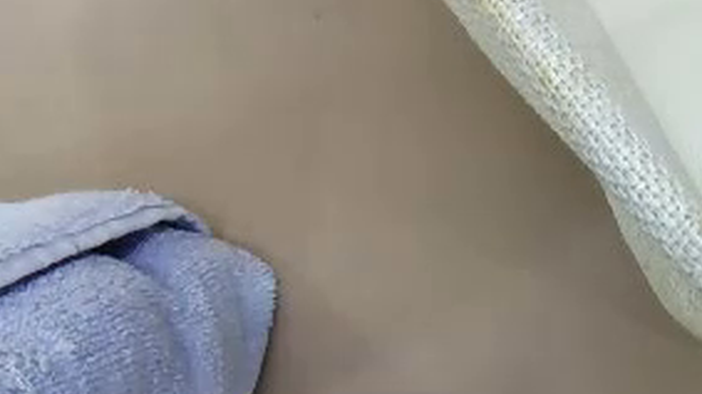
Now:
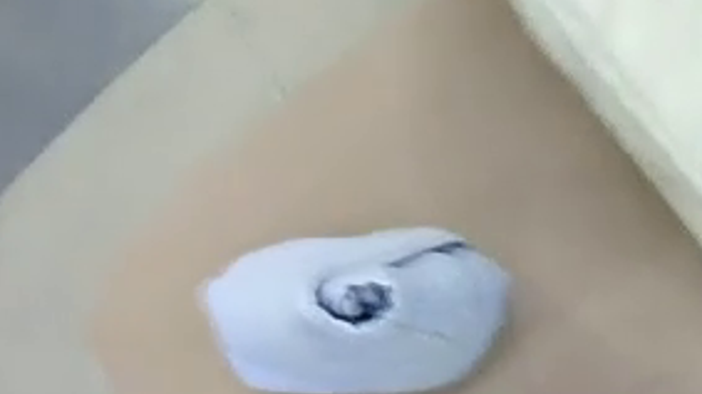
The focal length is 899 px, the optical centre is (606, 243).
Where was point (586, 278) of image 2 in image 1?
[415, 294]
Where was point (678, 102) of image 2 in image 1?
out of view
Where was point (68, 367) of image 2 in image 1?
out of view
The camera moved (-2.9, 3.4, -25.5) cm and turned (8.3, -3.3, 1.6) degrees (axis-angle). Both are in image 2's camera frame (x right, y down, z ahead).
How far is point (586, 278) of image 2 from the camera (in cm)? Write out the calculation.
Same point in image 1: (415, 294)
Lens distortion: small
Without the rotation = (415, 294) rotated by (-8.3, 3.3, -1.6) degrees = (469, 430)
Disparity in y = 430 - 278 = 152 px
Pixels from centre = 430 - 243 = 187 px
Depth = (focal length * move down - pixels from centre * move ahead) / disparity = (899 * 3.4 - 187 * (-25.5)) / 152 = (3056.6 - (-4768.5)) / 152 = 7825.1 / 152 = 51.5 cm
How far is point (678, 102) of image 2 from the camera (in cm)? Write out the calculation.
Same point in image 1: out of view, so can't triangulate
Depth by eye ~ 52.1 cm
